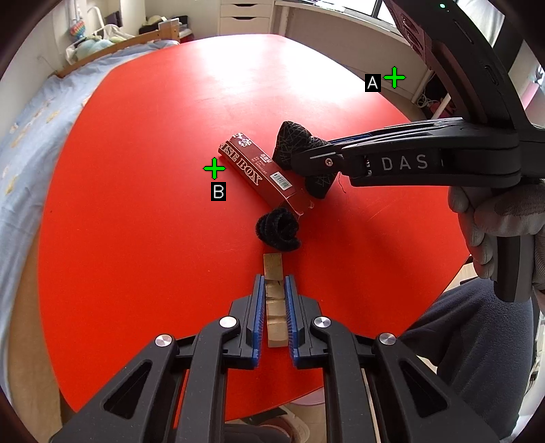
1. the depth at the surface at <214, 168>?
0.166 meters.
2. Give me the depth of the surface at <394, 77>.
1.301 meters.
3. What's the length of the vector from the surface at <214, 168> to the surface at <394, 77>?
2.109 meters.
